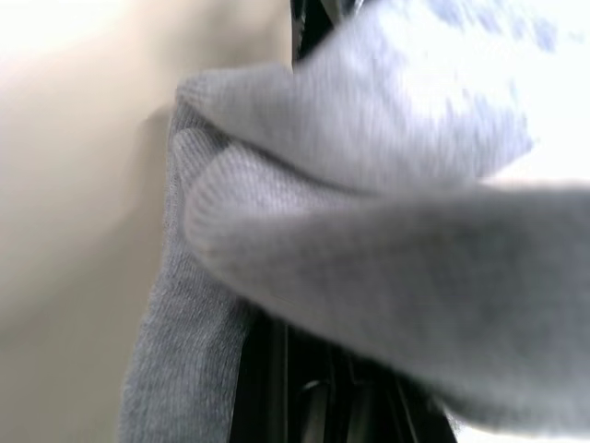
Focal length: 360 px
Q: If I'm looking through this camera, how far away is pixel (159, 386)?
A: Depth: 69 mm.
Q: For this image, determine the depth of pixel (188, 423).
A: The camera is 65 mm from pixel (188, 423).
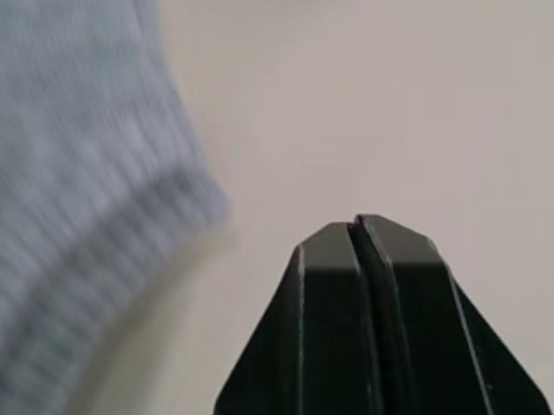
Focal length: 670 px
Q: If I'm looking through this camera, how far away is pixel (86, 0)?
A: Depth: 128 mm.
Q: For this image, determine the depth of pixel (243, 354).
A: The camera is 69 mm from pixel (243, 354).
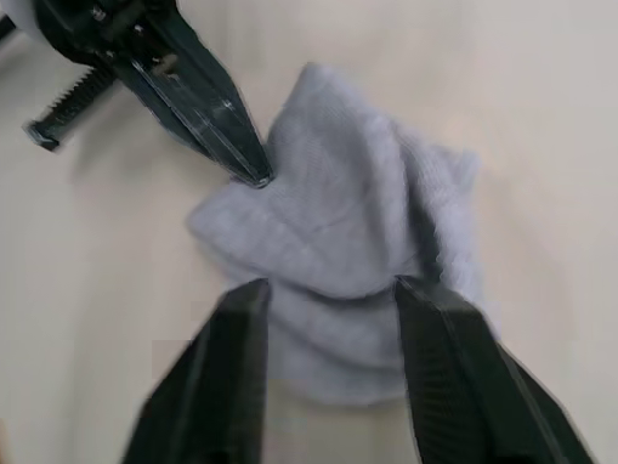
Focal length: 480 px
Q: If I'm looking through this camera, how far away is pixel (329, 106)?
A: Depth: 147 mm.
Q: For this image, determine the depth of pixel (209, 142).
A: The camera is 154 mm from pixel (209, 142).
